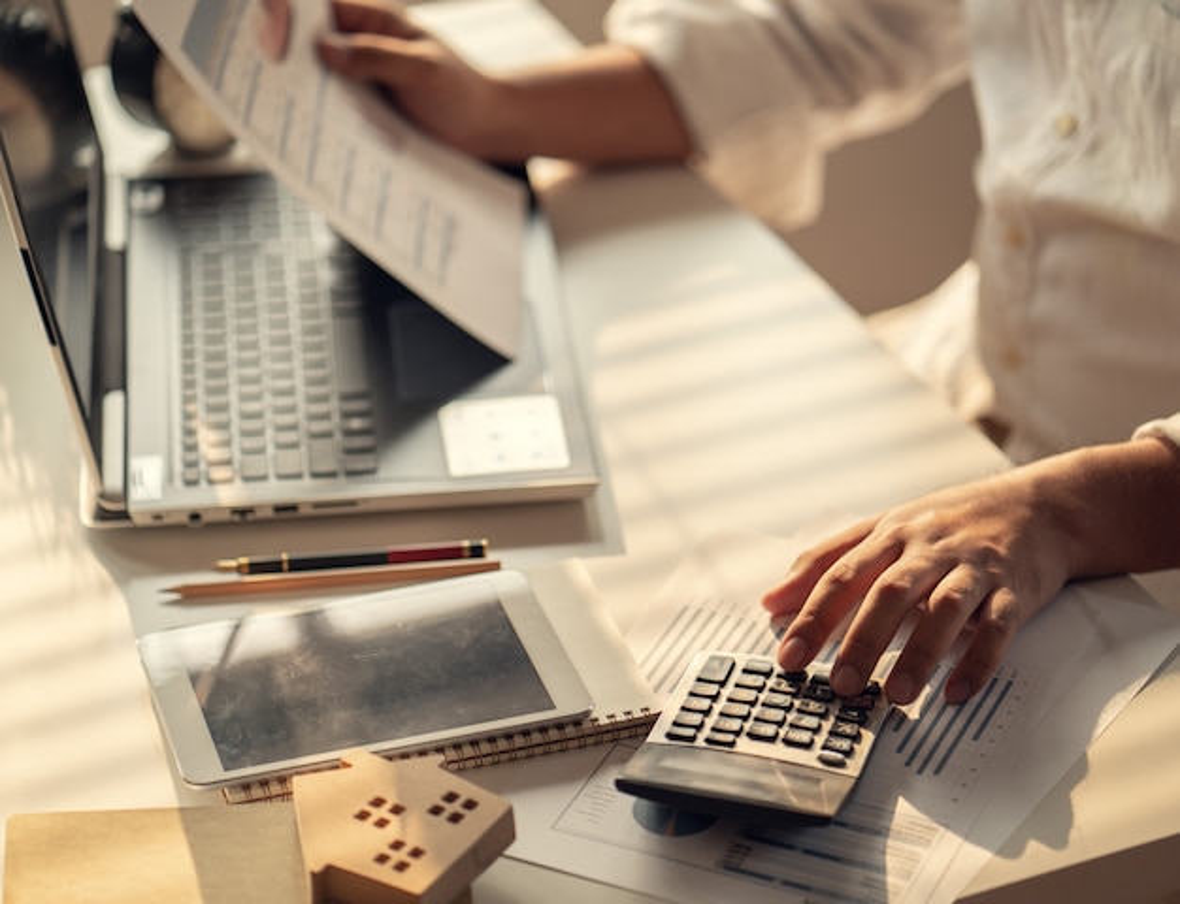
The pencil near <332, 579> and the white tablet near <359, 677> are 0.1 m apart.
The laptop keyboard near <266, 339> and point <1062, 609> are 0.5 m apart.
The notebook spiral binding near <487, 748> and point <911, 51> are 0.8 m apart.
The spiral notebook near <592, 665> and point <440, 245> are 0.4 m apart.
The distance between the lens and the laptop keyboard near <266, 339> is 1.4 m.
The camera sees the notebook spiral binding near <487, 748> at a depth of 1.1 m.
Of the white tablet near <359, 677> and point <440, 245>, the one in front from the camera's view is the white tablet near <359, 677>.
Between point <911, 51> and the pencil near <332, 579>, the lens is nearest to the pencil near <332, 579>.
